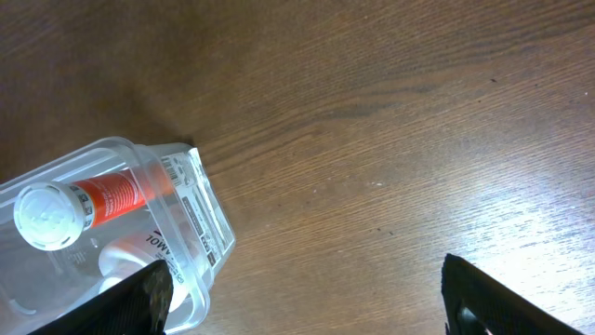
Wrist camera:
If the container at (52, 279) is the target, which direction of camera turn would worsen the aim, right or left?
1. left 2. right

2. right

If the robot was trying to centre the white cap at (48, 207), did its aim overshoot to the left?
1. yes 2. no

2. no

To set a sponge in the same half of the image as the part of the container at (52, 279), should the robot put it in the left or right half?
1. right 2. left

2. left

